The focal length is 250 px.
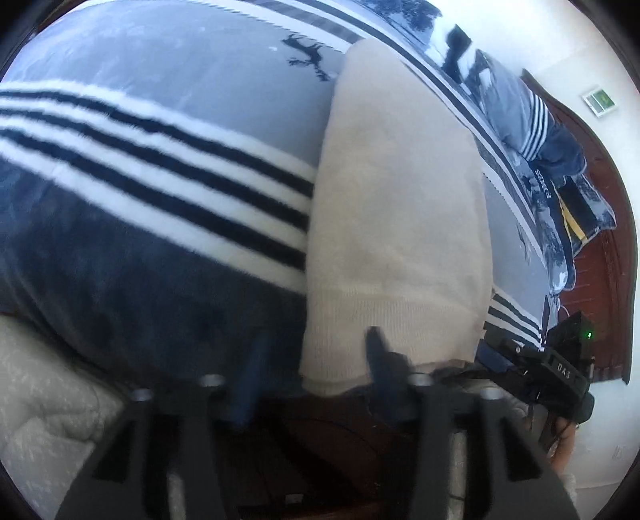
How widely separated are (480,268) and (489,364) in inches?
4.46

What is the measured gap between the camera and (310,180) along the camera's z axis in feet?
0.570

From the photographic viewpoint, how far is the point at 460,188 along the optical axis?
226 mm

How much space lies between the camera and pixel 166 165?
0.407 feet

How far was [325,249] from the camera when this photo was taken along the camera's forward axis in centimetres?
14.8

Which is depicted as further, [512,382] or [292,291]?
[512,382]

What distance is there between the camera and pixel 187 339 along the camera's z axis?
0.119 meters

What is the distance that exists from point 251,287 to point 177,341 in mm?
54

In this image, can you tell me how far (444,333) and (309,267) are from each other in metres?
0.134

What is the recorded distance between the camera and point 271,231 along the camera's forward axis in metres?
0.152

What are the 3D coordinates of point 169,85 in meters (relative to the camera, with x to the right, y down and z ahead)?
(-0.119, -0.147, 0.131)

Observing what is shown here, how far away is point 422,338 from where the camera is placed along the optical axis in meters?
0.172

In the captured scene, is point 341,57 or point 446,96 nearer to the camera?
point 341,57

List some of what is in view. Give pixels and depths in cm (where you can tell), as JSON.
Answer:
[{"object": "pale quilt", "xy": [43, 392]}, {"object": "cream knitted sweater", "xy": [400, 208], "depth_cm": 17.8}]

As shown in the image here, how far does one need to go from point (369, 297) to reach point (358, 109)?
0.153 m

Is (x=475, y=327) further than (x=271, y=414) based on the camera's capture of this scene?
Yes

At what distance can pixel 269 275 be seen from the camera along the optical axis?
14.5 cm

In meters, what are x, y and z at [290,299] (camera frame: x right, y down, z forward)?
(-0.016, 0.019, 0.150)
